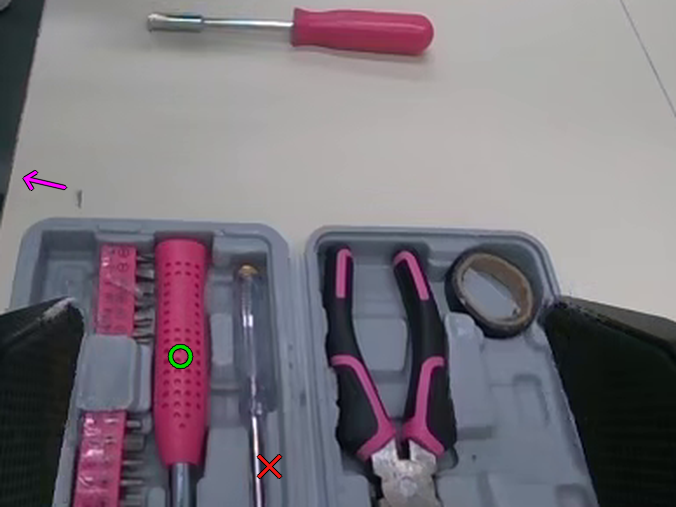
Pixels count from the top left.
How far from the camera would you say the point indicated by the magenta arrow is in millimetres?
334 mm.
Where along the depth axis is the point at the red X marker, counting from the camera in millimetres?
264 mm.
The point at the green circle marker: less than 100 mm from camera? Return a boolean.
False
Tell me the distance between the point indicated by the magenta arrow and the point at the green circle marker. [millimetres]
137 mm.
